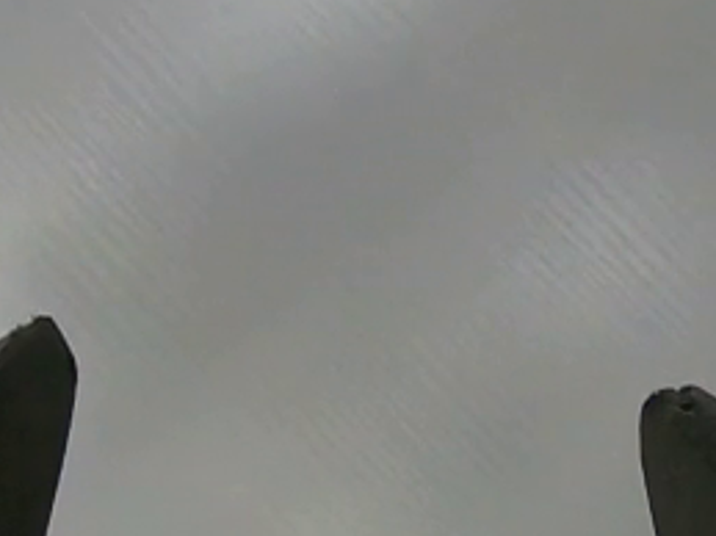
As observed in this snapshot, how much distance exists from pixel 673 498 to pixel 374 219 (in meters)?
0.21

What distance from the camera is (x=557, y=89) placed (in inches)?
13.47

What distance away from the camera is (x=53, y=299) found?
12.43 inches

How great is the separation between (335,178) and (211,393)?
0.07 metres

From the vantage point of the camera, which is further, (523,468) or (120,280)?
(523,468)

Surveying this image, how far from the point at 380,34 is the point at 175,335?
110 millimetres

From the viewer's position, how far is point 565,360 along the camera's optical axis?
1.134 ft

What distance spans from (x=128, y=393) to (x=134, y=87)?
9.0 cm

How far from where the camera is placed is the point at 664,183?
35.0 cm

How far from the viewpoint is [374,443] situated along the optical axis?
0.34 m

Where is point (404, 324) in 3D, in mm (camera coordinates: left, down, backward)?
(-15, 18, -335)

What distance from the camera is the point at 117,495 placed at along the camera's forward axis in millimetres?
321

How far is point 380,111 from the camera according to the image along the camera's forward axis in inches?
13.06

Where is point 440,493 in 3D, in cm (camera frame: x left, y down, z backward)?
(-2.6, 7.1, -34.0)

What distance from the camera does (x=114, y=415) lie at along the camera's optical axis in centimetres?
32.0

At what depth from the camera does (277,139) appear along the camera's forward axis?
0.33 m

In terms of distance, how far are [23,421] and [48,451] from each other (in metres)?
0.01

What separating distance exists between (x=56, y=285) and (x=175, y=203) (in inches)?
1.64

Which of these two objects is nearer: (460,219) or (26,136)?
(26,136)

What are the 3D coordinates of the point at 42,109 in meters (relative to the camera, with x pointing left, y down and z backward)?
(0.090, -0.045, -0.313)
